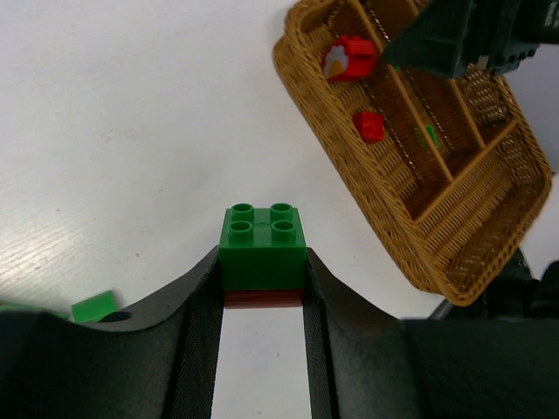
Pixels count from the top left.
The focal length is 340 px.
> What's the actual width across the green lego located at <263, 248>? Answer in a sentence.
The real-world width of the green lego located at <263, 248> is close to 30 millimeters.
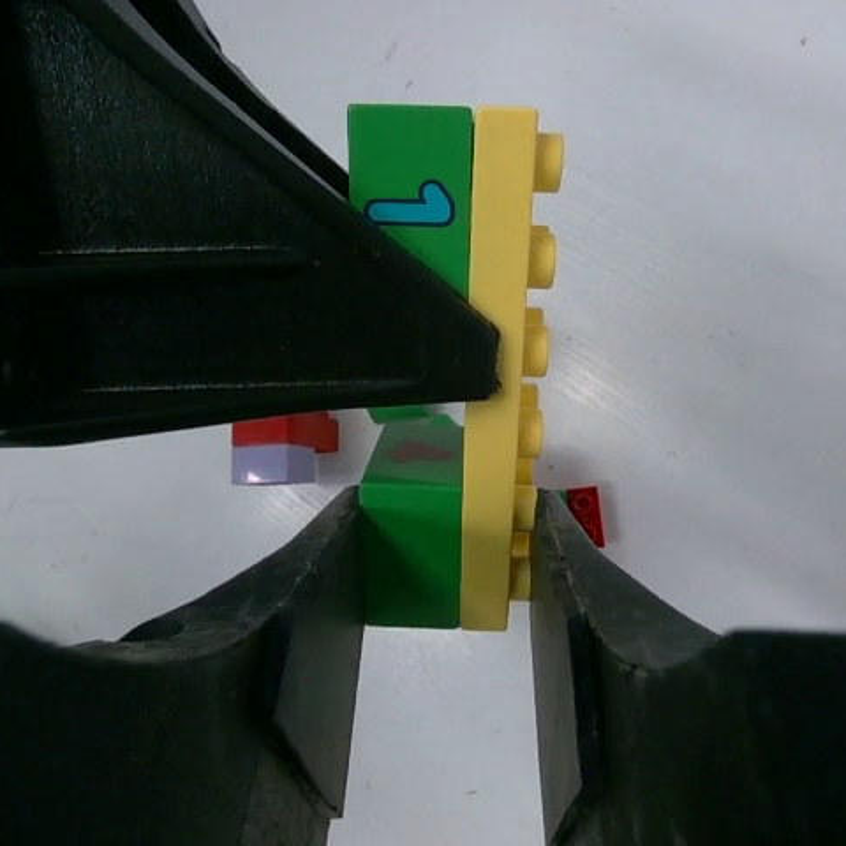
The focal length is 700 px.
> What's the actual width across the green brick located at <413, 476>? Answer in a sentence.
The real-world width of the green brick located at <413, 476> is close to 18 millimeters.
